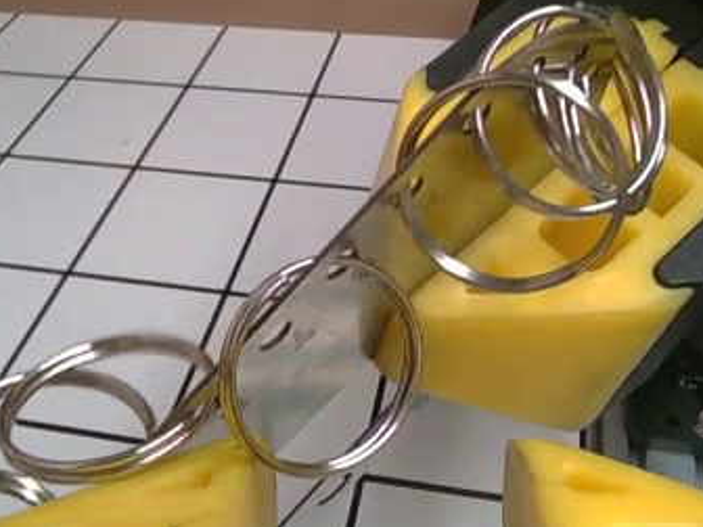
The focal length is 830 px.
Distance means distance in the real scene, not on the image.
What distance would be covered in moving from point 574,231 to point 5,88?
2.072ft

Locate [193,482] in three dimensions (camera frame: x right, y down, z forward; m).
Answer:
(-0.015, 0.021, 0.084)

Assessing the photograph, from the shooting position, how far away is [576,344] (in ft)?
0.361

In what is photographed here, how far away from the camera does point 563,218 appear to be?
0.358 ft

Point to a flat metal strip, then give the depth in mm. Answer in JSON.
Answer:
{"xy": [319, 348], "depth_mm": 100}

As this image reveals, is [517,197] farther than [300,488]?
No

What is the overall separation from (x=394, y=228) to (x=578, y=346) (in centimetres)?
3.0

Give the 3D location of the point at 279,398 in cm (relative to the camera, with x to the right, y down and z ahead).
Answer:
(-0.8, 1.5, 9.5)

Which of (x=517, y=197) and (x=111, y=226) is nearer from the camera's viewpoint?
(x=517, y=197)

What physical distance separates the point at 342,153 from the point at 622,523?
50.1 cm

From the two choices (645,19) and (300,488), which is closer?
(645,19)

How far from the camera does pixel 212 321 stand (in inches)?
18.38

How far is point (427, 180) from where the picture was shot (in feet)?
0.357

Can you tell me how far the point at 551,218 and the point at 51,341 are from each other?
404 millimetres

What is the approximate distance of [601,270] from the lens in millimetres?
108

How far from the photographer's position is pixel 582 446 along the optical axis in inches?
15.67

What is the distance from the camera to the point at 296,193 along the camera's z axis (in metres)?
0.537

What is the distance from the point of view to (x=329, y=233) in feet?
1.675
